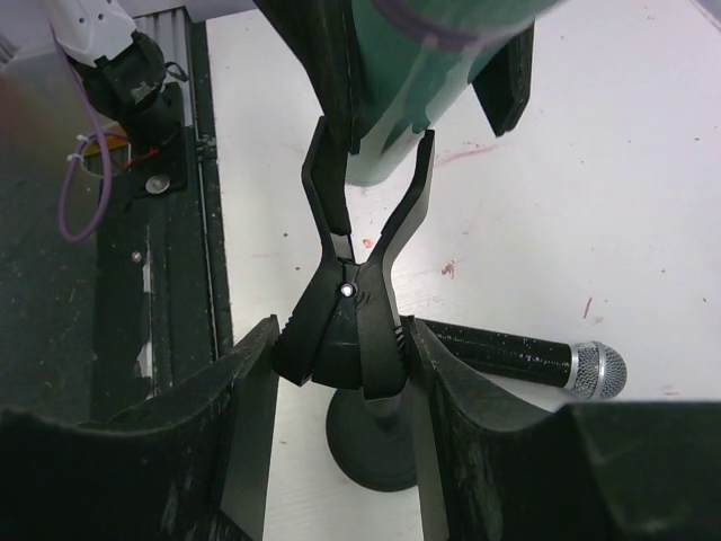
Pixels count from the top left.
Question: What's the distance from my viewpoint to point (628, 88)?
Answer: 568 mm

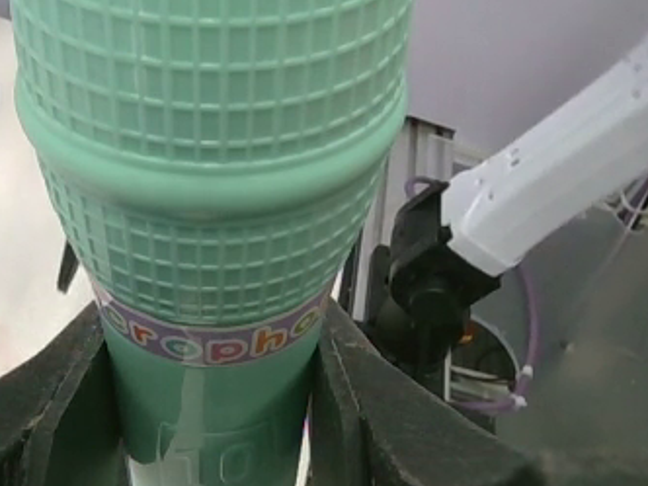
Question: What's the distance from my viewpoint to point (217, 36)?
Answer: 66 mm

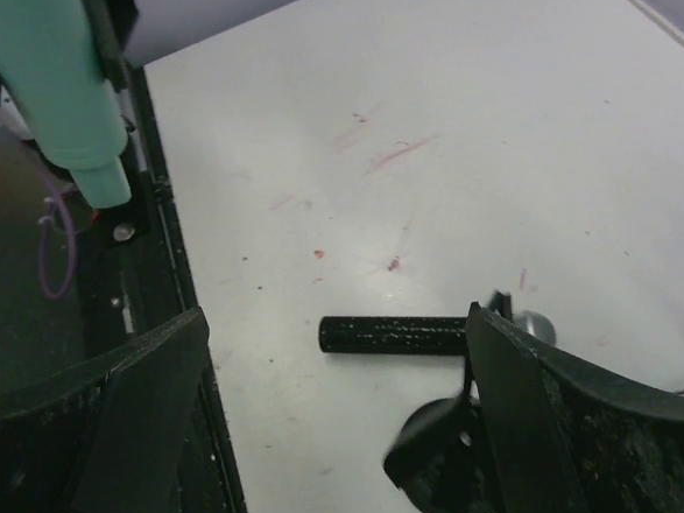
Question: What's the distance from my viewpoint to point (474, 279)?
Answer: 500 mm

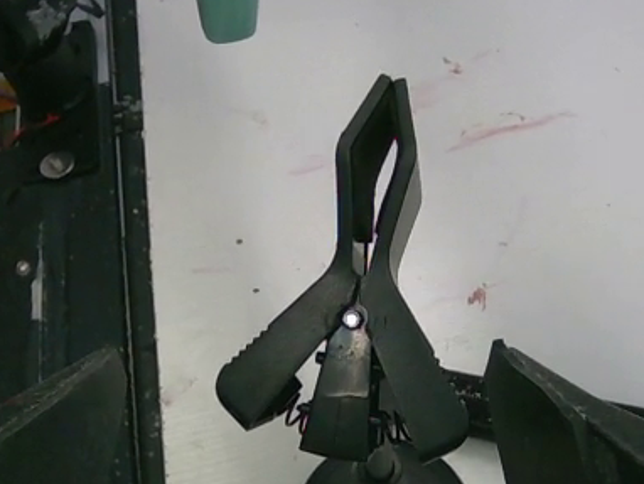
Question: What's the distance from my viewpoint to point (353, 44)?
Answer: 630 mm

